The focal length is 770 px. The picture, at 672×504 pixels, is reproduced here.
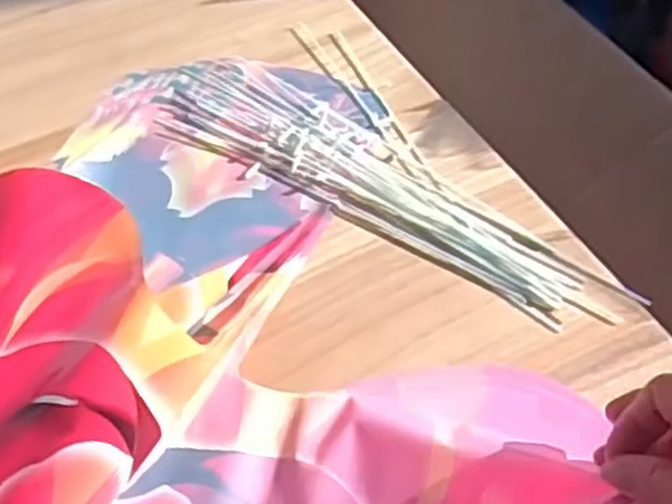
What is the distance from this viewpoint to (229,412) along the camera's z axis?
448 millimetres

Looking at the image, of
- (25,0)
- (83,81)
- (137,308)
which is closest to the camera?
(137,308)

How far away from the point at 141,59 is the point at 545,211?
0.390 m

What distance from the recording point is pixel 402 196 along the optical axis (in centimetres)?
54.5

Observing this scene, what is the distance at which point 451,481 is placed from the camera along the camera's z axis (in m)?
0.385

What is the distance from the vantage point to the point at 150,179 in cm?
58.1

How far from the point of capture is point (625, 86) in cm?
62.2

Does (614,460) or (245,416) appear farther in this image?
(245,416)

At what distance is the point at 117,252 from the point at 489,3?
1.441 ft

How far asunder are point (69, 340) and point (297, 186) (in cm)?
19.2

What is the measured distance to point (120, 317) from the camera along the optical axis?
46.0 cm

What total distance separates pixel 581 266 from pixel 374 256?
0.441 feet

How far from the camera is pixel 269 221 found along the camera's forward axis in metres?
0.547

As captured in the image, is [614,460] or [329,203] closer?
[614,460]

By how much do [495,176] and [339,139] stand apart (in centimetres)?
12.1

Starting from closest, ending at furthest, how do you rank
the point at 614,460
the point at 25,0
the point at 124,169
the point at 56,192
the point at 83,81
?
the point at 614,460 → the point at 56,192 → the point at 124,169 → the point at 83,81 → the point at 25,0

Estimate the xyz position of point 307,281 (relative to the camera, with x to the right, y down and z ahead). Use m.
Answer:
(-0.019, 0.019, 0.508)

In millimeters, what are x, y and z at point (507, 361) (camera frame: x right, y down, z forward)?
(101, 65, 453)

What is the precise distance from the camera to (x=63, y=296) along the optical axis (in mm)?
489

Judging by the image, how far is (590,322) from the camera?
466mm

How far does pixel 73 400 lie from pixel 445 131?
1.076ft

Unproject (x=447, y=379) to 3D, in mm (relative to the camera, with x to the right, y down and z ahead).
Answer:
(65, 75, 449)
